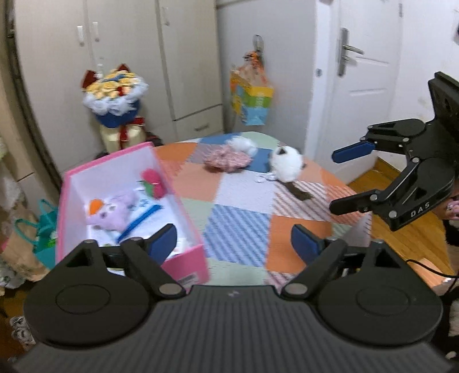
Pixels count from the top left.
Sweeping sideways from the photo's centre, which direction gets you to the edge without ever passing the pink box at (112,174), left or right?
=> right
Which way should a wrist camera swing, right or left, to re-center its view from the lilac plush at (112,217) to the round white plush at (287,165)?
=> right
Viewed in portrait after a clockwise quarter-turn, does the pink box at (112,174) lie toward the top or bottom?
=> top
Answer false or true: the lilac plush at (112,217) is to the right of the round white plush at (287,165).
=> false
